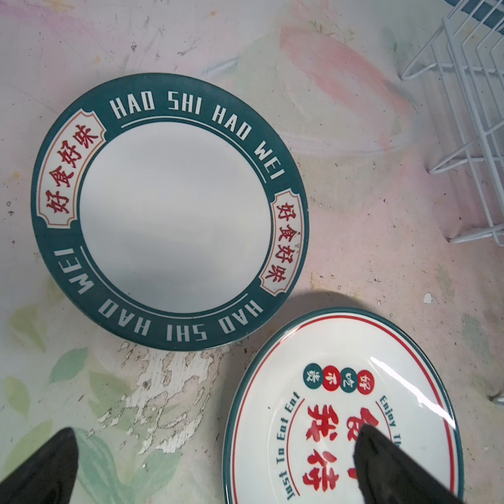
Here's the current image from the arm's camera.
> how far forward along the gripper's axis is the HAO WEI plate located at column 170, row 216 relative to the finger tips
about 0.139 metres
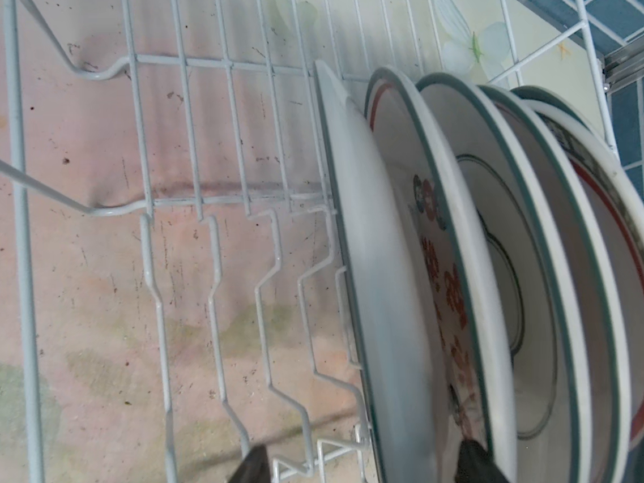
> how far forward along the gripper's axis is the dish rack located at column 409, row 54 relative to the finger tips
about 0.308 metres
